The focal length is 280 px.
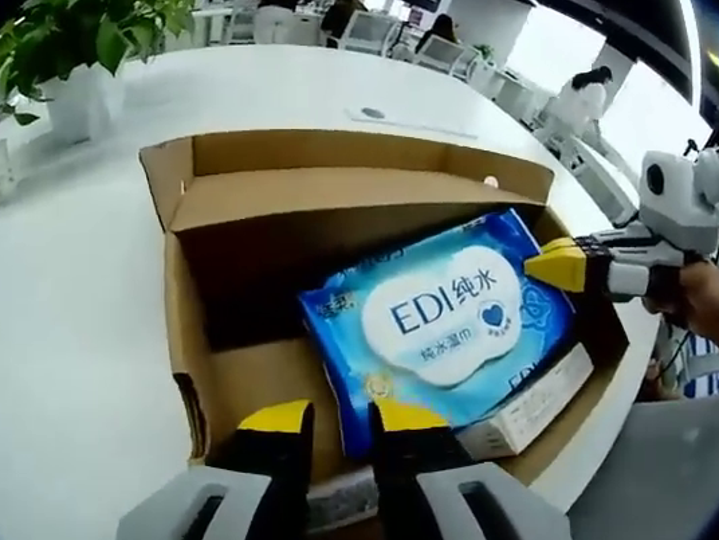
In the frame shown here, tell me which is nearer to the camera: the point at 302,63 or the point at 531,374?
the point at 531,374

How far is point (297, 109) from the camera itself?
37.9 centimetres

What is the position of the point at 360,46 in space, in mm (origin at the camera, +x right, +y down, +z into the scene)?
(40, -2011, 1977)

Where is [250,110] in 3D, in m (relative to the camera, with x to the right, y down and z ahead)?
(-0.158, -0.237, 0.352)

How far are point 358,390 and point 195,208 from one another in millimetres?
128

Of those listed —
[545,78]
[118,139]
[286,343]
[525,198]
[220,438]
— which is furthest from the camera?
[545,78]

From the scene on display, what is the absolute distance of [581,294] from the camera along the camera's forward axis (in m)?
0.17

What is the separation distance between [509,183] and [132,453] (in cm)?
39.3

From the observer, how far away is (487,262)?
17.6 cm

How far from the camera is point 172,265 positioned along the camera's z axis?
0.308ft

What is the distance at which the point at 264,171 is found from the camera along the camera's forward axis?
236 mm

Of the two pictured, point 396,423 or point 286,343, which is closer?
point 396,423

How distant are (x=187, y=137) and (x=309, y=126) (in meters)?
0.20

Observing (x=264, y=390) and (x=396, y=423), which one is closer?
(x=396, y=423)

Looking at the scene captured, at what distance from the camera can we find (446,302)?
0.16 meters

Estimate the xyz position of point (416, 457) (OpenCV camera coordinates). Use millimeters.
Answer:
(17, 52, 66)

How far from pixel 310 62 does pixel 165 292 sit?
72.4 centimetres

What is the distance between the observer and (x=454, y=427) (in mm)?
136

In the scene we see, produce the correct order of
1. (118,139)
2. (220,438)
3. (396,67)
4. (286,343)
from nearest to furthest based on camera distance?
1. (220,438)
2. (286,343)
3. (118,139)
4. (396,67)

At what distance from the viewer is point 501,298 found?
165mm

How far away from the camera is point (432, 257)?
0.17 meters

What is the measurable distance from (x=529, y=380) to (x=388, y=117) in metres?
0.45

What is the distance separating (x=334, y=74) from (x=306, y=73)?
69 mm
